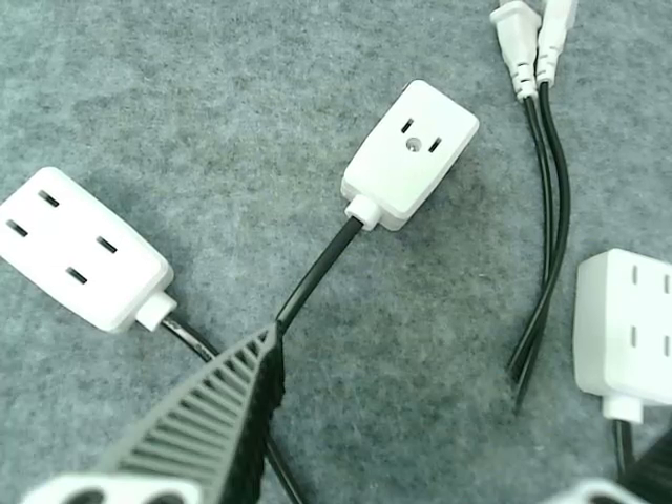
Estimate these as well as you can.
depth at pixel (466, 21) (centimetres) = 17
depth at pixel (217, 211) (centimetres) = 14
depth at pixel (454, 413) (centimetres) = 13
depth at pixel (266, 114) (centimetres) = 15
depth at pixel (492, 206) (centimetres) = 15
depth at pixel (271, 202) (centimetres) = 14
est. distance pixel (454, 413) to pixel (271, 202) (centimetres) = 8
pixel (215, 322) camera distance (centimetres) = 13
